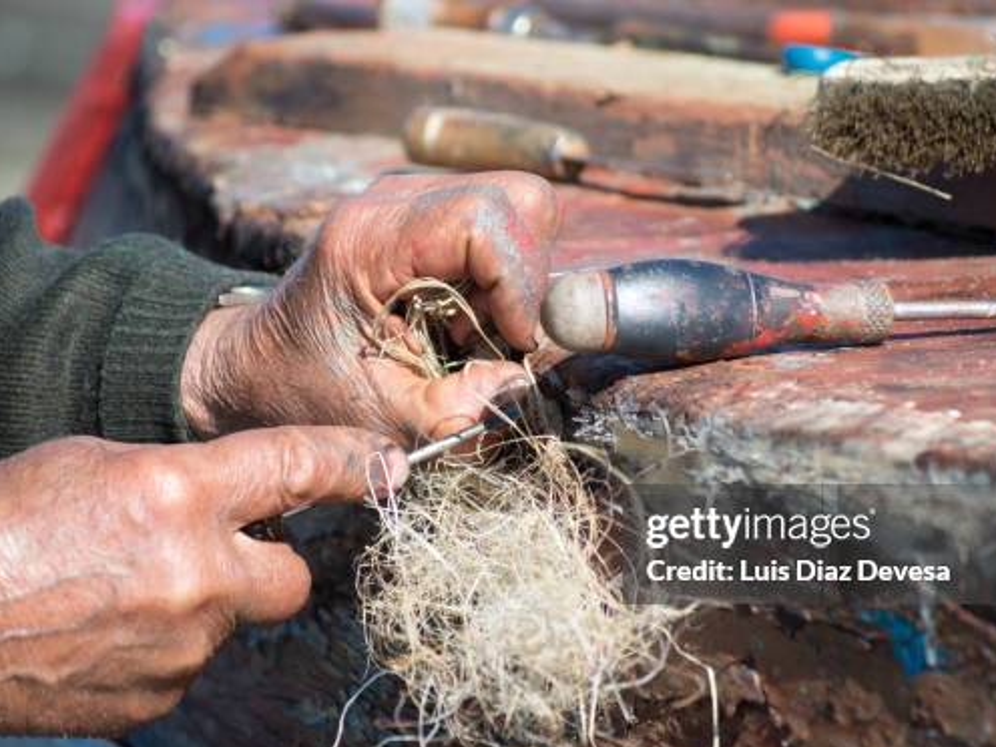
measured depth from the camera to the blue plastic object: 86.5 cm.
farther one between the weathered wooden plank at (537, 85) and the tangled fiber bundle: The weathered wooden plank.
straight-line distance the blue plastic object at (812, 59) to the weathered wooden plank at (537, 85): 11.1 cm.
